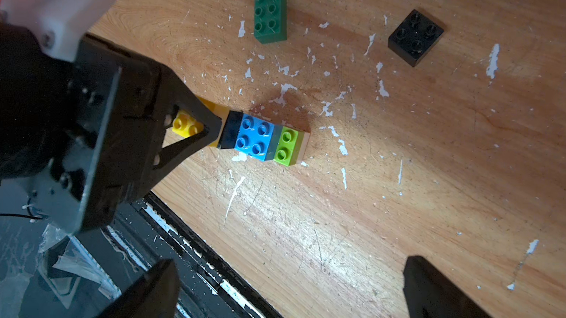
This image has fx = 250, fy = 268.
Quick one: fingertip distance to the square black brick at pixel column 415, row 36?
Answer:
Approximately 20.5cm.
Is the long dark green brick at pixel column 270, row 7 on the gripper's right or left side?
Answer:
Left.
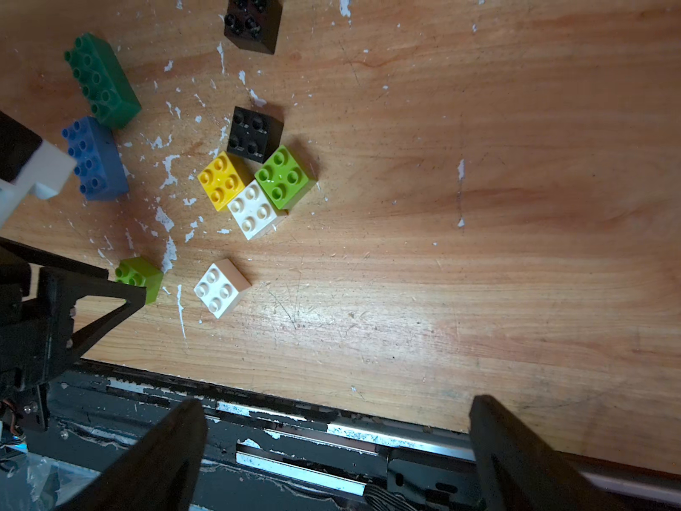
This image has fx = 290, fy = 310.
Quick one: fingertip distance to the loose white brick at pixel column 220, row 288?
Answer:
Approximately 17.9cm.
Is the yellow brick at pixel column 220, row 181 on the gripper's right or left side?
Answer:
Left.
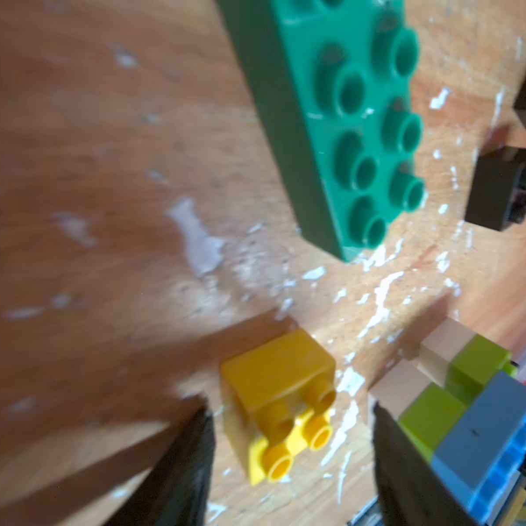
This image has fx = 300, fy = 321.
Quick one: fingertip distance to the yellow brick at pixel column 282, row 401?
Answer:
Approximately 1.8cm.
